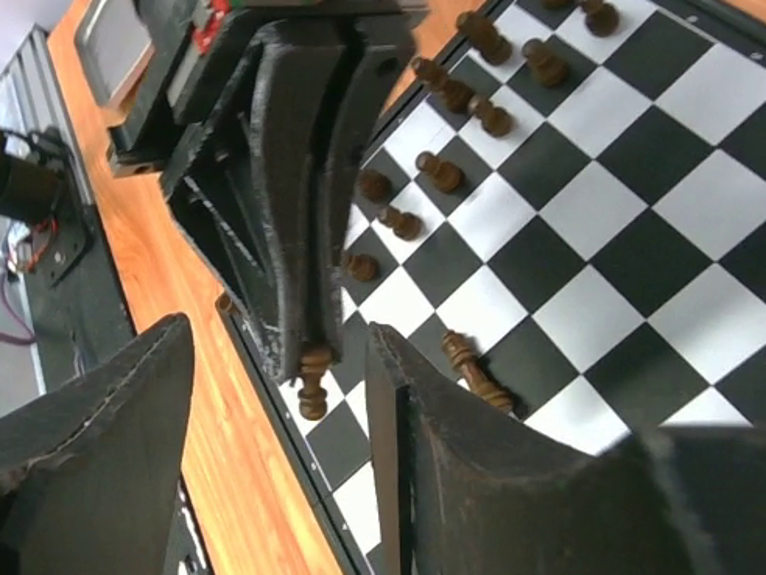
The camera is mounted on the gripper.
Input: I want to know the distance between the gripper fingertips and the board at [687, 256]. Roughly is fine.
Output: Estimated at 8 inches.
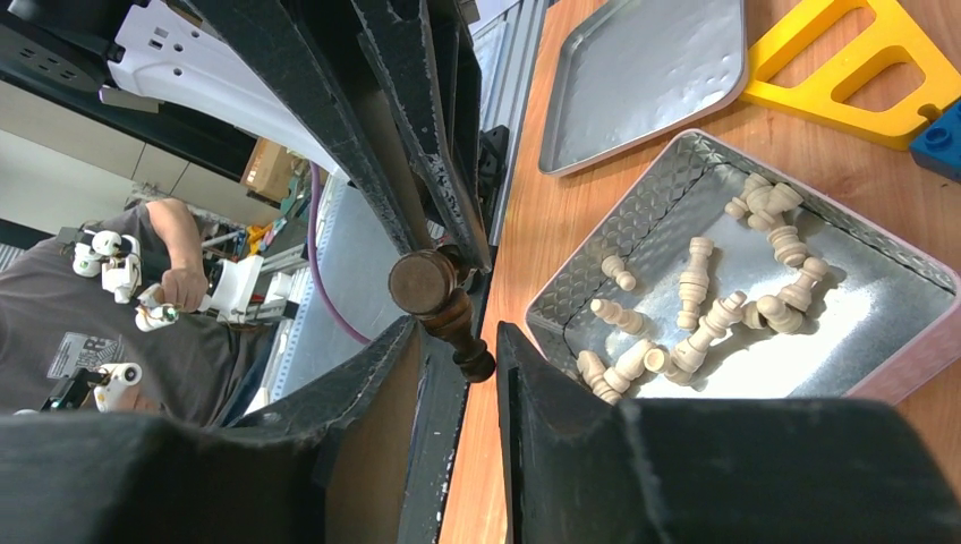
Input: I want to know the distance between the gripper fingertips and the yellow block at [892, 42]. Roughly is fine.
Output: Estimated at 11 inches.
